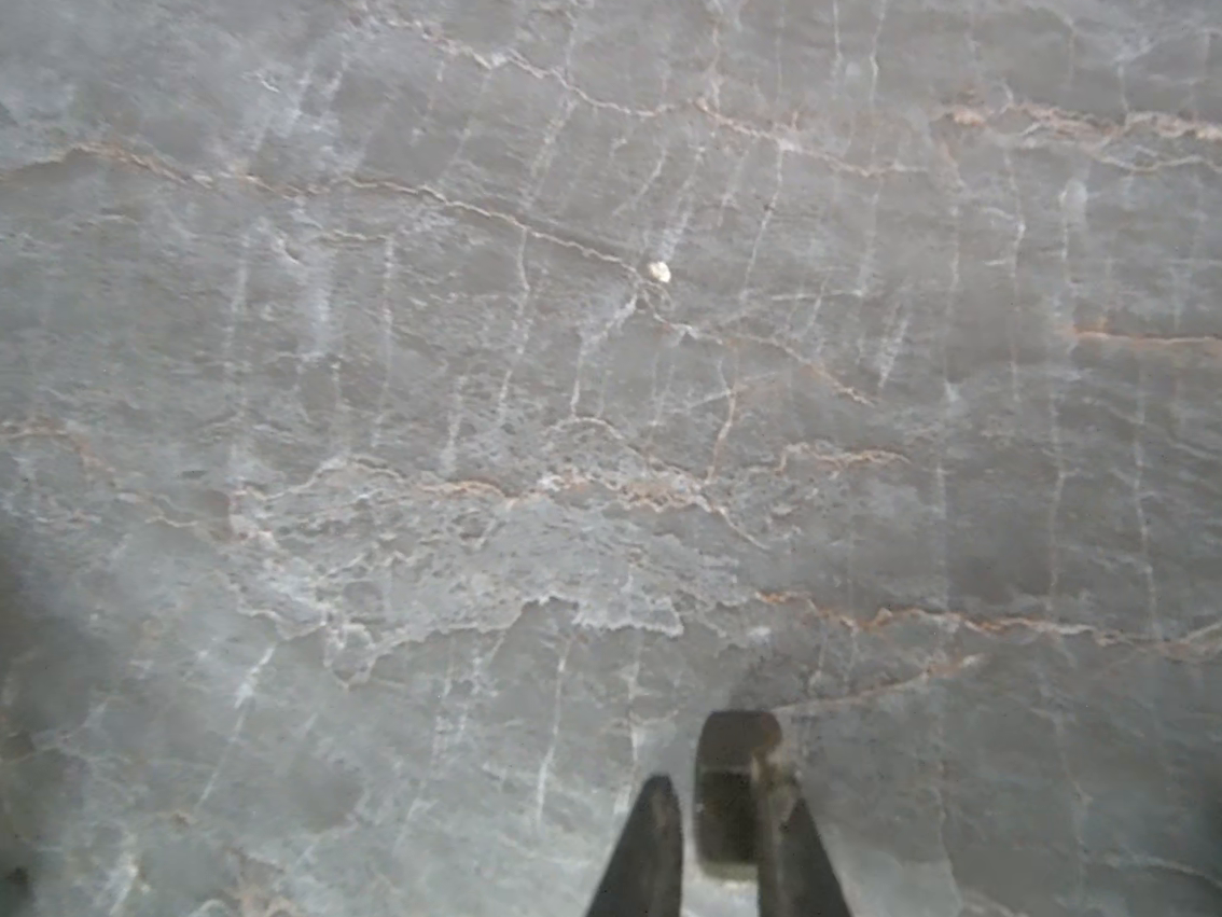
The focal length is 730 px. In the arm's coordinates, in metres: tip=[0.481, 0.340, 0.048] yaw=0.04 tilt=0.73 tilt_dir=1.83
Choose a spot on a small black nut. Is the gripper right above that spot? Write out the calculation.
Small black nut: at (734, 790)
Spot straight below the gripper: (707, 816)
Offset right in the image: about 0.004 m
Offset up in the image: about 0.004 m
Image right, in the arm's axes = (cos(yaw), sin(yaw)) = (cos(0.04), sin(0.04)) = (0.999, 0.040)
Image up, in the arm's axes = (-sin(yaw), cos(yaw)) = (-0.040, 0.999)
Move = offset right * image right + offset up * image up = 0.004 * (0.999, 0.040) + 0.004 * (-0.040, 0.999) = (0.004, 0.004) m
Target = tip + move = (0.481, 0.340) + (0.004, 0.004) = (0.485, 0.344) m
Length of the move = sqrt(0.004^2 + 0.004^2) = 0.006 m
Lined up (within 0.02 m)? 0.006 < 0.02, so yes
